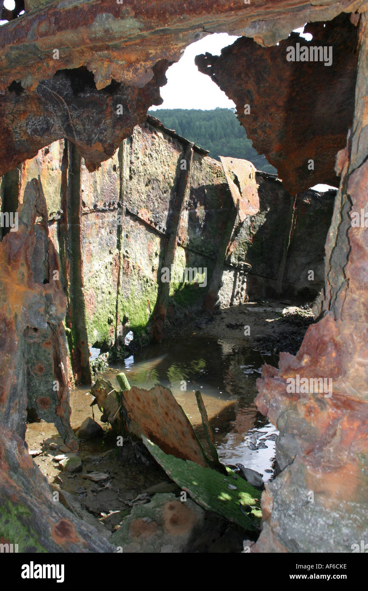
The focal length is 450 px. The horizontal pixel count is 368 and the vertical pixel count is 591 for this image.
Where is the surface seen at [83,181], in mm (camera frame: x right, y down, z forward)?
(-1097, -1250, 4918)

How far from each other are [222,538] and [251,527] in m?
0.17

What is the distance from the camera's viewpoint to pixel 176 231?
6953mm

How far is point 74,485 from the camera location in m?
3.34

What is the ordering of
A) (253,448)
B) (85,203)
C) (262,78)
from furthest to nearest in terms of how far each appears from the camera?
(85,203) → (253,448) → (262,78)

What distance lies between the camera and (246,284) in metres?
9.02

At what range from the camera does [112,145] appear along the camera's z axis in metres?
2.68

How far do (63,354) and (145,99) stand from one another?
168 centimetres

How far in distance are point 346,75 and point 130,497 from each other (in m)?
3.28

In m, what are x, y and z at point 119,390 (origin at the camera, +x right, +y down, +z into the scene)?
(-0.60, 0.88, 4.18)

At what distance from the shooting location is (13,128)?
2.51 m

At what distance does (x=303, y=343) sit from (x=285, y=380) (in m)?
0.14

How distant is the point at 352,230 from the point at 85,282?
13.3ft

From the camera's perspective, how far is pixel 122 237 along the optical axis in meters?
5.87

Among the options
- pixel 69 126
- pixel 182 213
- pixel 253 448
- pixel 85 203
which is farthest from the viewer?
pixel 182 213

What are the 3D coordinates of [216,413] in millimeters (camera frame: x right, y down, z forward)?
(349, 1264, 4812)

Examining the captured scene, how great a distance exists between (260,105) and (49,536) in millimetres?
2940

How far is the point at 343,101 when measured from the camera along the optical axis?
10.3 feet

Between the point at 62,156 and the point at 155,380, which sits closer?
the point at 62,156

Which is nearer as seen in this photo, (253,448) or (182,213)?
(253,448)

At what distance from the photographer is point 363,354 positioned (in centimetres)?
147

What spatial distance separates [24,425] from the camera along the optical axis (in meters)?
2.43

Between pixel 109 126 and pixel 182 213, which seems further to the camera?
pixel 182 213
